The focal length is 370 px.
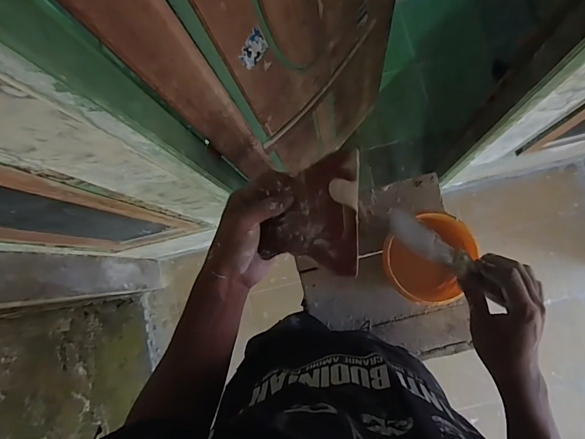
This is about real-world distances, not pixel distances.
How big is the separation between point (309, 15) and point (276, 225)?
699mm

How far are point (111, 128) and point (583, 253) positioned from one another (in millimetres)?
2034

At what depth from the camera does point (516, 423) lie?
1.189ft

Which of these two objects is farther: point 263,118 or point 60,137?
point 263,118

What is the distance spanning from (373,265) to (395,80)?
138.4cm

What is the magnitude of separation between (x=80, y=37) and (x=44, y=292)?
988mm

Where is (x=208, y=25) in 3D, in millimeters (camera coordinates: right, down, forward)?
(-145, -339, 654)

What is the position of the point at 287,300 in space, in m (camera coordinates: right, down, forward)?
(-0.020, 0.420, 1.898)

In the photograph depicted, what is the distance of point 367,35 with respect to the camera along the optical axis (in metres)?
1.22

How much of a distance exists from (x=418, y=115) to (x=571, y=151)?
2.376 ft

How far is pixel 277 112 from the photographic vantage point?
1.10 m

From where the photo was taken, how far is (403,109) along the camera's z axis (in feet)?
6.06

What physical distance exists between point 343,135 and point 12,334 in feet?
4.90

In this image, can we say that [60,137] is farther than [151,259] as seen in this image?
No

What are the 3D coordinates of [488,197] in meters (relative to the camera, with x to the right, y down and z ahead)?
(0.979, -0.111, 1.760)

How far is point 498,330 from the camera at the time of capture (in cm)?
35.6

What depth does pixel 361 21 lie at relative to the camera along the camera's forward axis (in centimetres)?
111.8

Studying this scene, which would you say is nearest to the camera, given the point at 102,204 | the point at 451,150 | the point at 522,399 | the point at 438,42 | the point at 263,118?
the point at 522,399

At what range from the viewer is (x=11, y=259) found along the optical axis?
111.9 centimetres

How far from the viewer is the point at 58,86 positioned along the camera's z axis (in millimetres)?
468

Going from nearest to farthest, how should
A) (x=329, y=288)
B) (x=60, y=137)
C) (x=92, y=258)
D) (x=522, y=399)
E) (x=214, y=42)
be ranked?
1. (x=522, y=399)
2. (x=60, y=137)
3. (x=214, y=42)
4. (x=329, y=288)
5. (x=92, y=258)

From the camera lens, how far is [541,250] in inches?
68.31

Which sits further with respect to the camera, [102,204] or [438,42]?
[438,42]
